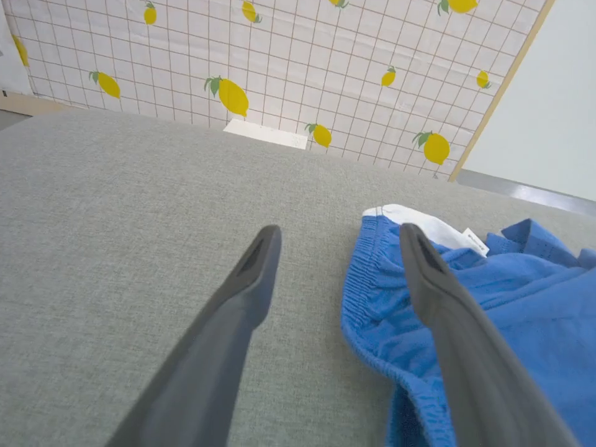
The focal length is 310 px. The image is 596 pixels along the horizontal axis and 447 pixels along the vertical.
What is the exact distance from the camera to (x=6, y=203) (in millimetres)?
239

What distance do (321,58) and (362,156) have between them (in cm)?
29.5

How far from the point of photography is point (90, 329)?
0.176m

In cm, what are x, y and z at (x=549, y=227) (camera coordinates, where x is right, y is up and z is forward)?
(30.5, -0.5, 33.7)

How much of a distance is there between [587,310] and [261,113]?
835 millimetres

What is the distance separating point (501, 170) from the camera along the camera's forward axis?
3.460 ft

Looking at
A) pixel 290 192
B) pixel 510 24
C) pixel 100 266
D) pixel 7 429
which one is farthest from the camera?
pixel 510 24

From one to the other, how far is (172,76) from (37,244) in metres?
0.749

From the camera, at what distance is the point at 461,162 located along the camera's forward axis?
864 mm

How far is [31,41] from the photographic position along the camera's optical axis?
80.6 centimetres

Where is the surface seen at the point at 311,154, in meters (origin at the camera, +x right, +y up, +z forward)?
(0.017, 0.088, 0.384)

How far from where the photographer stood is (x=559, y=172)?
1026 millimetres

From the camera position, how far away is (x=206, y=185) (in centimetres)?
28.4

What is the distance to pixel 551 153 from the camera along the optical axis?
3.227 feet

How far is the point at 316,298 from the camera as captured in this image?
0.686ft

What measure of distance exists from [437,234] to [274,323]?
0.468ft

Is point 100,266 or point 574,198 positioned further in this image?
point 574,198

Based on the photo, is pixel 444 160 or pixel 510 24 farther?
pixel 444 160

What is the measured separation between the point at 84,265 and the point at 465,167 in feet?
3.826

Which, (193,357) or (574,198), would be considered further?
(574,198)

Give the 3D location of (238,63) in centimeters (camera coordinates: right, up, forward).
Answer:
(-15.1, 40.9, 77.6)

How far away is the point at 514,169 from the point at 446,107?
1.658 ft

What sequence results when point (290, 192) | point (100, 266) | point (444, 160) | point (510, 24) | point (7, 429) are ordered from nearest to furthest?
point (7, 429), point (100, 266), point (290, 192), point (510, 24), point (444, 160)
